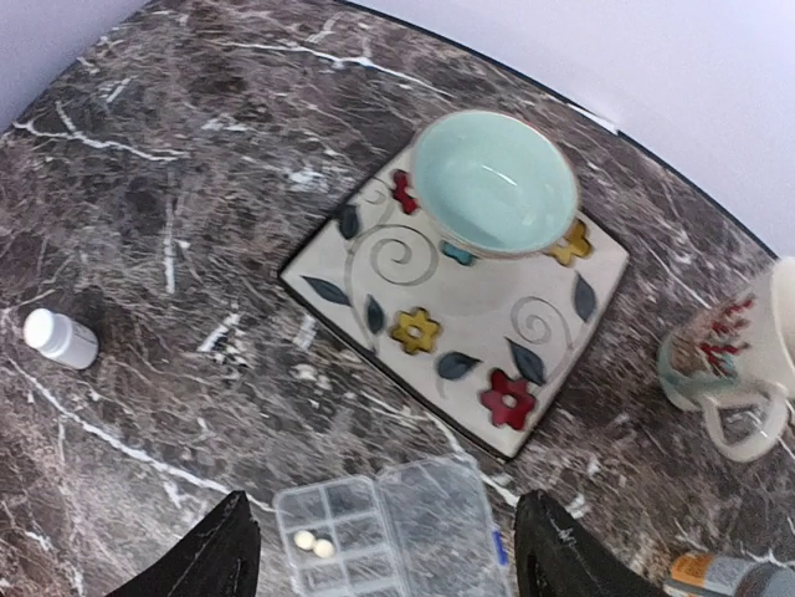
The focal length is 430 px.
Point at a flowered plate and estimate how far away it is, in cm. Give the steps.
Location: (374, 261)
Endpoints: (352, 195), (574, 362)
Span in pixels = sqrt((574 - 352)**2 + (362 - 195)**2) = 278 px
Physical span ~ 20.5 cm
Distance from the camera = focal length * physical span / span in pixels = 430 * 20.5 / 278 = 31.7 cm
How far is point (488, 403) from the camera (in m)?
0.277
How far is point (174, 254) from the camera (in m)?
0.310
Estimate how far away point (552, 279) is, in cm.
31.3
